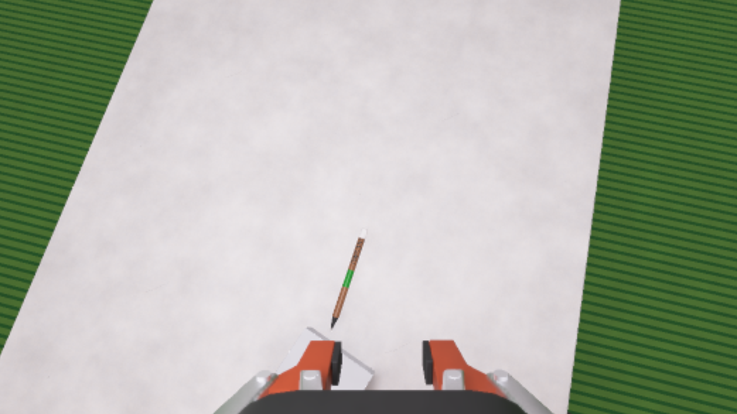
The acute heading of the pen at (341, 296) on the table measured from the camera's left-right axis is 72 degrees.
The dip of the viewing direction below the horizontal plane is 74 degrees.
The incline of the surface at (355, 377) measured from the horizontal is 0 degrees.
